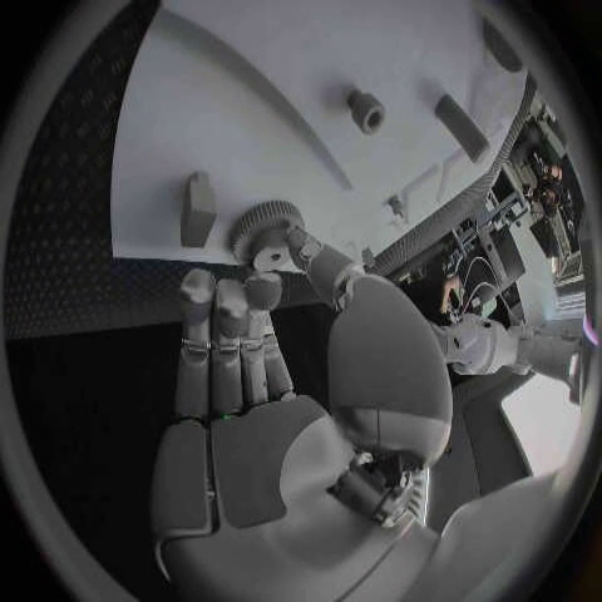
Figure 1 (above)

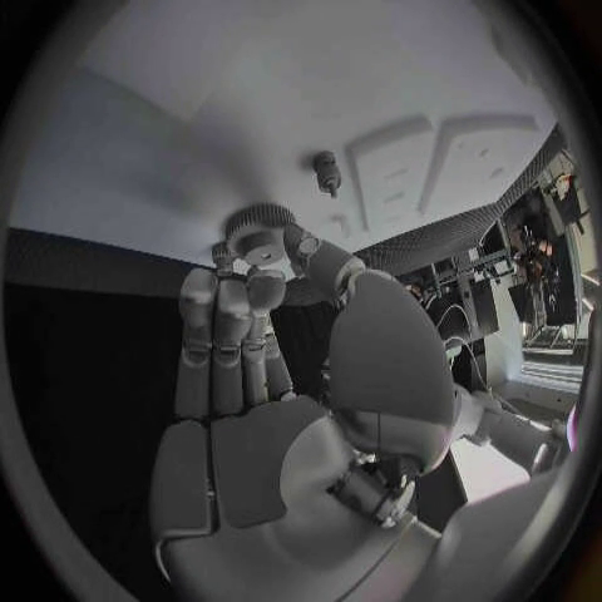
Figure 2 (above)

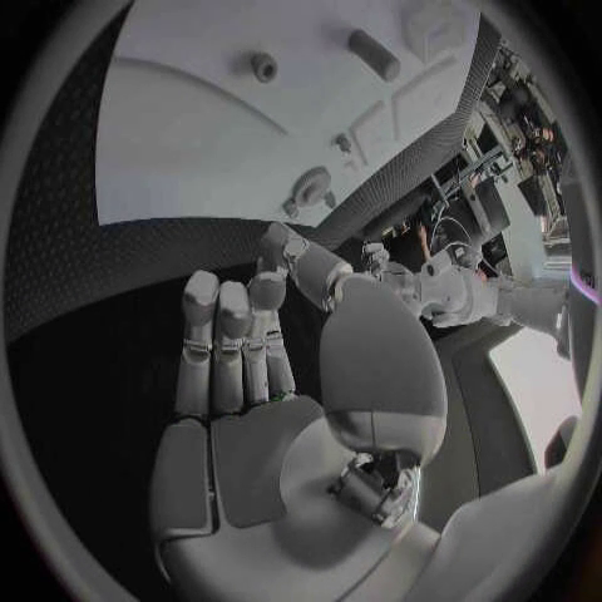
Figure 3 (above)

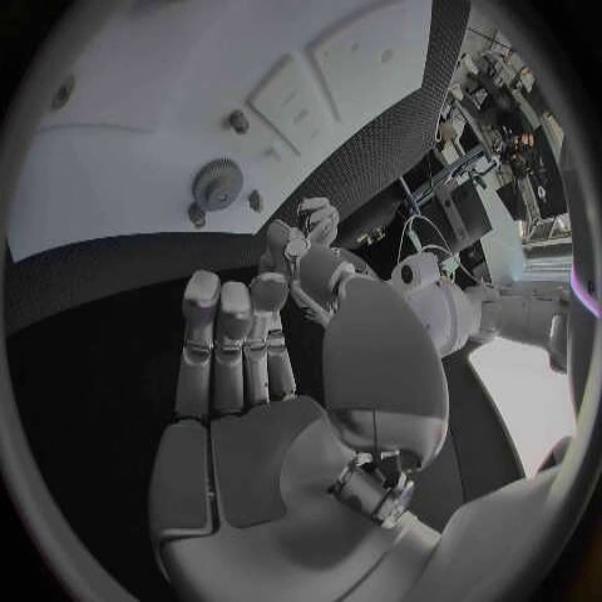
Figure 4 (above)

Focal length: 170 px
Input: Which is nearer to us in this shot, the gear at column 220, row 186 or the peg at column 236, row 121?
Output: the peg
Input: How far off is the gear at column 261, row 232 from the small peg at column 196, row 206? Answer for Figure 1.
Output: 5.9 cm
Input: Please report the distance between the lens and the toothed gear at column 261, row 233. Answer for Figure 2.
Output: 11.9 cm
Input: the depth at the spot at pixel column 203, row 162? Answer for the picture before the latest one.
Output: 11.2 cm
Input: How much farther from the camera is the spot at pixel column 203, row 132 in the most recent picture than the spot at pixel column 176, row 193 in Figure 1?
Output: 3.6 cm
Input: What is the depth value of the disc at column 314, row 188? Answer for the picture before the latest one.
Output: 21.1 cm
